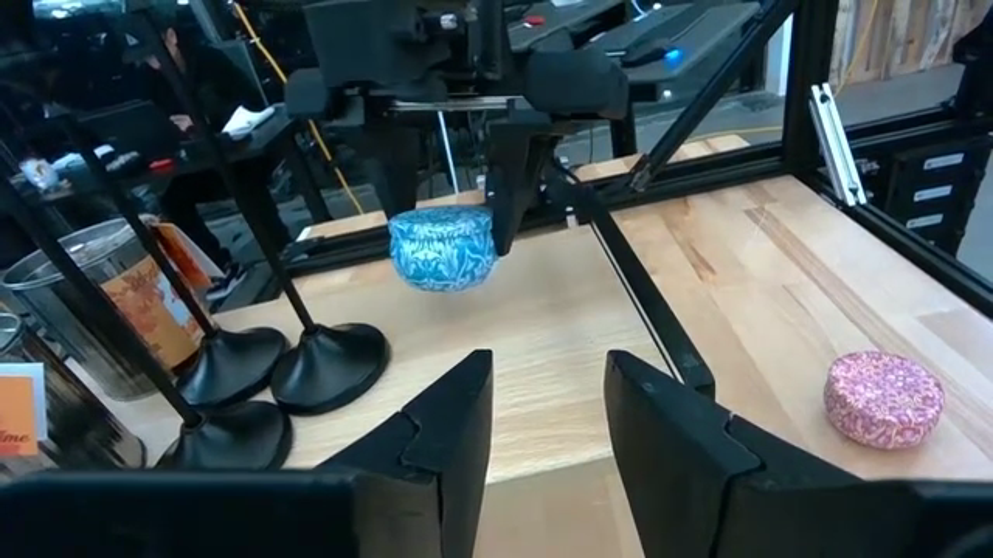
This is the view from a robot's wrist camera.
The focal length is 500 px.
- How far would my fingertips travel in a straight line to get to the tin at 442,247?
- 18.0 centimeters
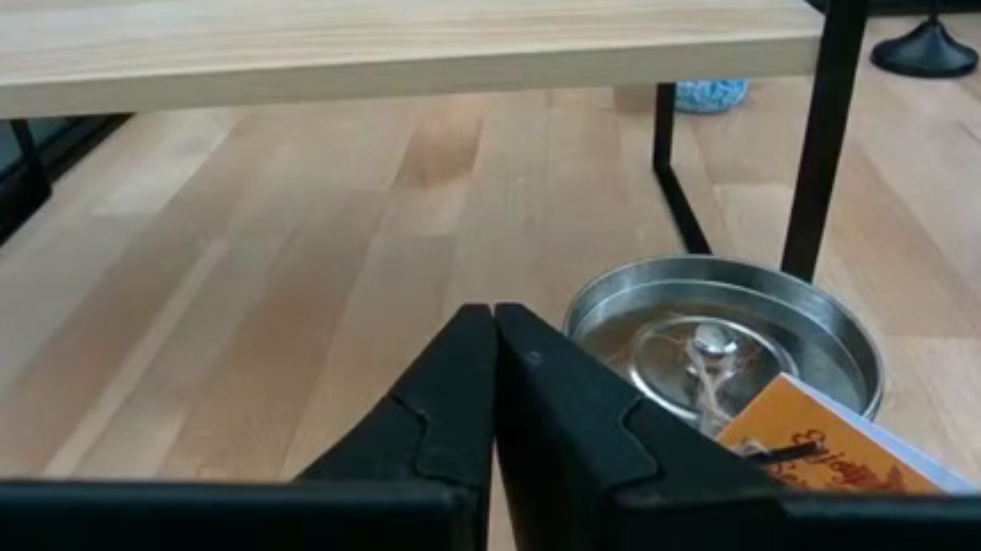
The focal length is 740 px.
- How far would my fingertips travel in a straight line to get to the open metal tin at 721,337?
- 11.9 centimeters
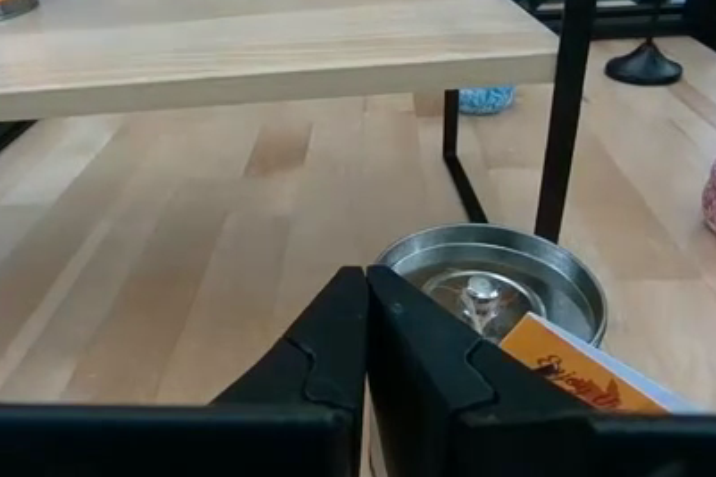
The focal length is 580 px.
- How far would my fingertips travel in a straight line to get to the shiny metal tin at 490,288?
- 10.8 centimeters
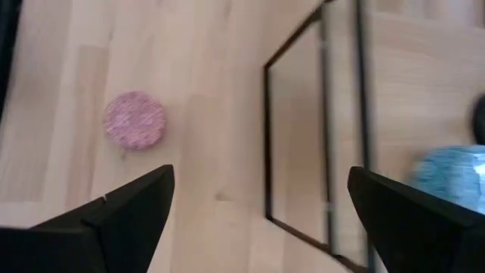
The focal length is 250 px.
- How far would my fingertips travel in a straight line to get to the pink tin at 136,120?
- 19.1 centimeters
